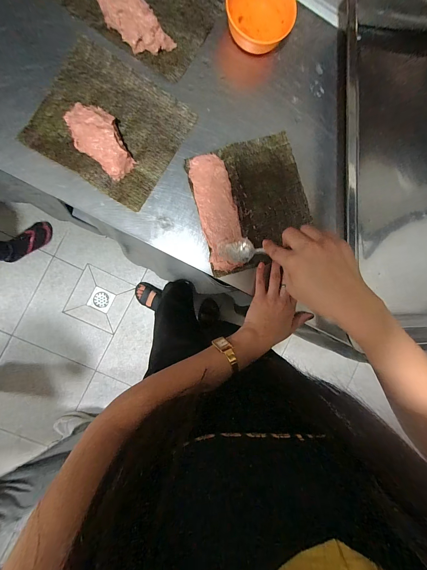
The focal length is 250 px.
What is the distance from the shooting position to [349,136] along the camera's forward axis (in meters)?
0.40

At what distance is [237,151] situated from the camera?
0.41m

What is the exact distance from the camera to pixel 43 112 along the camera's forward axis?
376 millimetres

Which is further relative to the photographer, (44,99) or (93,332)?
(93,332)

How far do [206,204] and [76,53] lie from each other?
0.29 m

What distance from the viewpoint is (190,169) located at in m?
0.41

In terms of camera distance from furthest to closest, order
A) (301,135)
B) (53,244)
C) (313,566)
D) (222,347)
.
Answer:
1. (53,244)
2. (301,135)
3. (222,347)
4. (313,566)

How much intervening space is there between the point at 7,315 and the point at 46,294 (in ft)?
0.63

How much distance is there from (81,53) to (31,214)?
3.070 feet

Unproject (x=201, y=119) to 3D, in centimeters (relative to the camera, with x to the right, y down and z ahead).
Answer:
(-2.0, -26.9, 41.1)

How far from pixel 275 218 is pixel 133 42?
0.34 metres

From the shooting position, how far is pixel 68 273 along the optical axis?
117.9 cm

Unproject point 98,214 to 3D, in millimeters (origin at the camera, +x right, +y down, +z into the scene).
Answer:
(-181, -111, 397)

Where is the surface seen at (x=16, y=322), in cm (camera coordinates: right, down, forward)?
(-90.6, 17.3, 116.2)

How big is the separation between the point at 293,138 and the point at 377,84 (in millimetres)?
303

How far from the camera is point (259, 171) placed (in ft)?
1.40

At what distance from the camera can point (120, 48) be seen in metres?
0.39

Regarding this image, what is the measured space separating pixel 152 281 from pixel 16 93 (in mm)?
874

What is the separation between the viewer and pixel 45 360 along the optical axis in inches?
47.16

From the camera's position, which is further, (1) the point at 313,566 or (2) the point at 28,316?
(2) the point at 28,316

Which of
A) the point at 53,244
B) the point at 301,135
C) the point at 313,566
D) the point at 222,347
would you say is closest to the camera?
the point at 313,566

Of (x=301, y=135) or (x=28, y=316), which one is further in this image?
(x=28, y=316)

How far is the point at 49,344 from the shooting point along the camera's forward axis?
118.9cm
